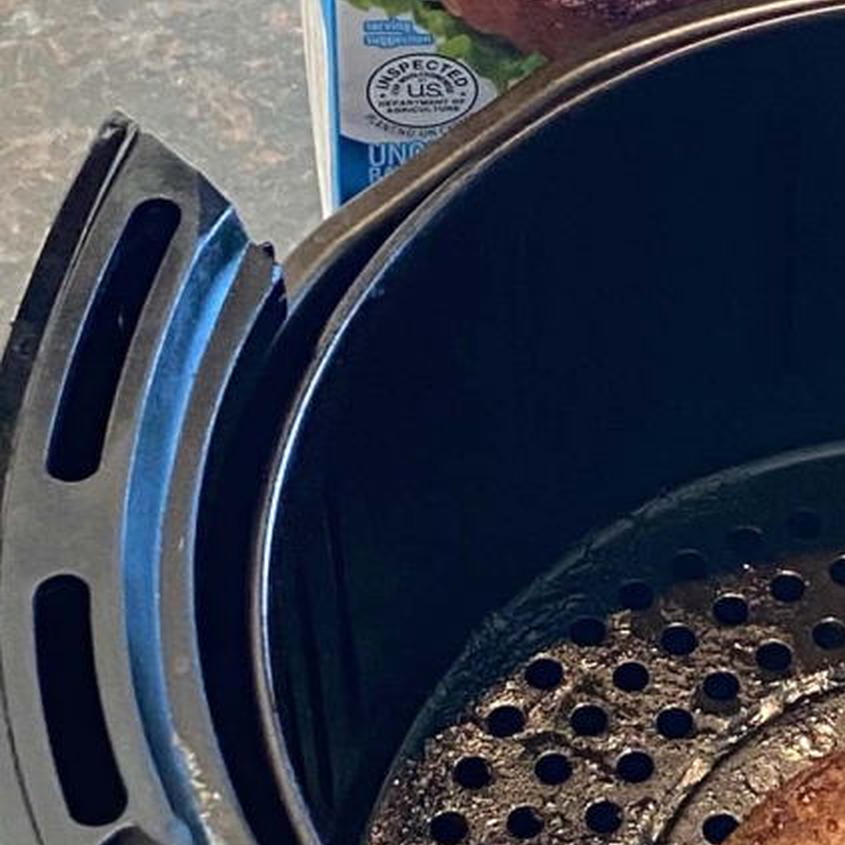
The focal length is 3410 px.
> How wide is the slot vent on handle at column 109, row 341, for grasping purposes, in inches?
0.3 in
> Okay, and how long is the slot vent on handle at column 109, row 341, in inches?
2.0 in
